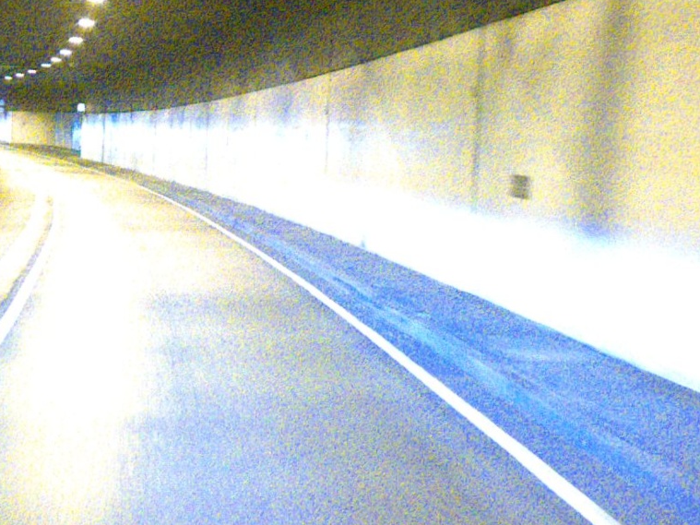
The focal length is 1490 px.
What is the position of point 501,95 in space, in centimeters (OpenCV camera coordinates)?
(149, -158, 1486)

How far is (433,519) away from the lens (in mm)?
6522

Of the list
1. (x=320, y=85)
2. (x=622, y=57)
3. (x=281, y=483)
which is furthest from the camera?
(x=320, y=85)

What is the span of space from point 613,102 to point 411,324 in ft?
9.16

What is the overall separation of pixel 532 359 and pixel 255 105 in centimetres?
2568

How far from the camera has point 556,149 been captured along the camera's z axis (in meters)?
12.9

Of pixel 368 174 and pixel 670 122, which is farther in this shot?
pixel 368 174

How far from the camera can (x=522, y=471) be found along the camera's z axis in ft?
24.9

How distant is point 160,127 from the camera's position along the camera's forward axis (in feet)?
194

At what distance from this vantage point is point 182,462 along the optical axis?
7.46m

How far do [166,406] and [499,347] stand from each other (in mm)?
3263

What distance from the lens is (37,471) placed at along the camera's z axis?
23.5 feet

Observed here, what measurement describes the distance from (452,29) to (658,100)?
22.0 feet

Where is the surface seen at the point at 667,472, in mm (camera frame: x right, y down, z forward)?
(1455, 919, 7147)

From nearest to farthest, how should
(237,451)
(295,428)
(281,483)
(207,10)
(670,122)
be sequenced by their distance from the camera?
(281,483), (237,451), (295,428), (670,122), (207,10)

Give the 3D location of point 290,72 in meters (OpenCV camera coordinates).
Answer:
(-1.24, -3.74, 30.72)

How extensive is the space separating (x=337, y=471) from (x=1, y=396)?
286cm

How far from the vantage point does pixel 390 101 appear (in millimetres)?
20456

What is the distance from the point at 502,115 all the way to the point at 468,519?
28.5ft

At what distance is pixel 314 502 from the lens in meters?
6.78

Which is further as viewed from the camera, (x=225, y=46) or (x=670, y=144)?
(x=225, y=46)

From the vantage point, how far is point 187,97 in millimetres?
50961

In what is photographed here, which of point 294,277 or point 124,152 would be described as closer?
point 294,277
